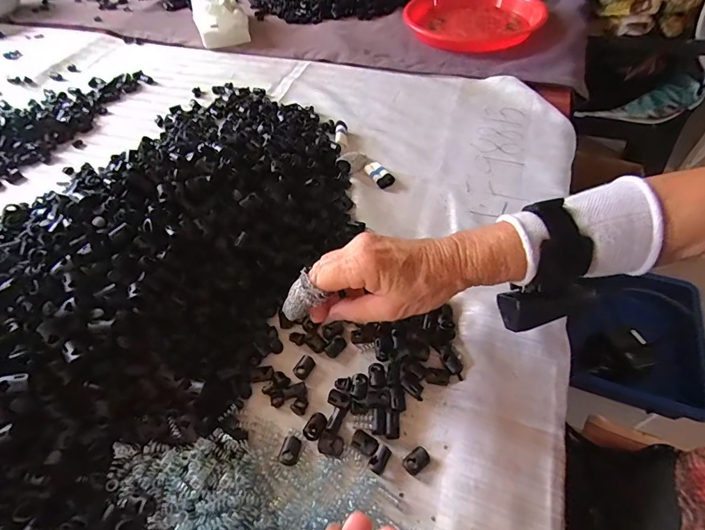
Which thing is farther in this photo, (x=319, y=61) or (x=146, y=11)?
(x=146, y=11)

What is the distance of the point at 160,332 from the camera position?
0.316 meters

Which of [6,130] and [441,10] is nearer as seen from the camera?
[6,130]

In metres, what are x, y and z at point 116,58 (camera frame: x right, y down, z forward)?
(-0.445, -0.388, 0.733)

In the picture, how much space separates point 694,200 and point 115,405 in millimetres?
421

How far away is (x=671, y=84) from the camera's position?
0.660m

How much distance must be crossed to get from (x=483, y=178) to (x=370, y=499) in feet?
1.199

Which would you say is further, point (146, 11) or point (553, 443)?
point (146, 11)

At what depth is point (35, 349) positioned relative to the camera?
10.93 inches

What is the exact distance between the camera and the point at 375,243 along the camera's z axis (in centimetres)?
28.0

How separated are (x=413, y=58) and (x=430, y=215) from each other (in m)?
0.348

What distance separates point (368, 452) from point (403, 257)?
0.152 meters

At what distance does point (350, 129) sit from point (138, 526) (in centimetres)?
49.6

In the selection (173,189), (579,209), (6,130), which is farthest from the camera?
(6,130)

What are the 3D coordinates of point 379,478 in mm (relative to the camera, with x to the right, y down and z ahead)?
(20, 159, 290)

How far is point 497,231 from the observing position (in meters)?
0.286

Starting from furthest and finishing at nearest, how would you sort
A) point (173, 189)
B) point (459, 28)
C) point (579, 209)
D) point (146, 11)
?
point (146, 11) → point (459, 28) → point (173, 189) → point (579, 209)

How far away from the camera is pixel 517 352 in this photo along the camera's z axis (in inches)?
13.38

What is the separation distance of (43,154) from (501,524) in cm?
70.1

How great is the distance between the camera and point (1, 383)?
25.8 centimetres

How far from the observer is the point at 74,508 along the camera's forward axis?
0.245m

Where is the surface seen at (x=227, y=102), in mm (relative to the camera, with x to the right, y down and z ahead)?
(-199, -258, 618)

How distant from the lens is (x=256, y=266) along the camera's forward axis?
36.7 centimetres
